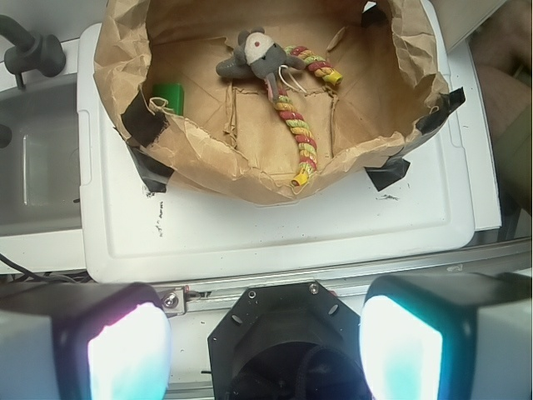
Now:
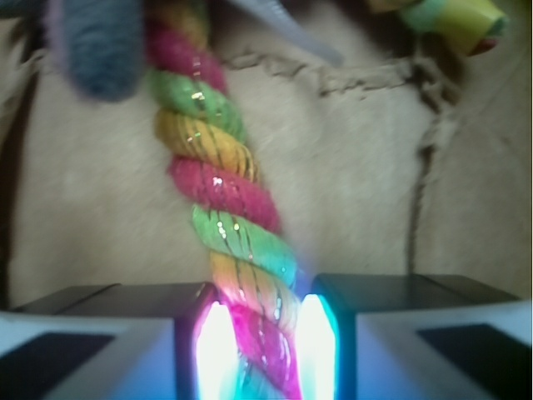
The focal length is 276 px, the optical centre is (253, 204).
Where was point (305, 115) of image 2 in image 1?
[301, 100]
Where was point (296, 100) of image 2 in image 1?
[299, 97]
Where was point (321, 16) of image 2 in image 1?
[304, 76]
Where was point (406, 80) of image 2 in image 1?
[325, 91]
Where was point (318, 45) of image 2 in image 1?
[304, 83]
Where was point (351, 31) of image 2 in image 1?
[311, 79]
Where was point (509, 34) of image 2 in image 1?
[354, 74]
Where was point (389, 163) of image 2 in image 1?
[321, 110]
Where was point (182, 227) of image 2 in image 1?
[276, 127]
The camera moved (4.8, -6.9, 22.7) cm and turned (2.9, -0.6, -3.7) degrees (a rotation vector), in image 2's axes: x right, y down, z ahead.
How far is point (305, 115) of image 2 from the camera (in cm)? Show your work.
In image 1: (301, 100)
Lens distortion: small
Without the rotation = (301, 100) rotated by (-2.9, 0.6, 3.7) degrees = (309, 119)
Parallax in x = 309 − 305 = 4 px, too small to triangulate
Depth ≈ 6.7 cm
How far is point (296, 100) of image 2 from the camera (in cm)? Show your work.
In image 1: (299, 97)
Lens distortion: small
Without the rotation = (299, 97) rotated by (-2.9, 0.6, 3.7) degrees = (307, 116)
Parallax in y = 116 − 100 = 16 px
Pixels from centre = 116 − 204 = -88 px
Depth = (focal length × move down − pixels from centre × move ahead) / parallax = (276 × (-6.9) − (-88) × 22.7) / 16 = (-1904.4 − (-1997.6)) / 16 = 93.2 / 16 = 5.8 cm
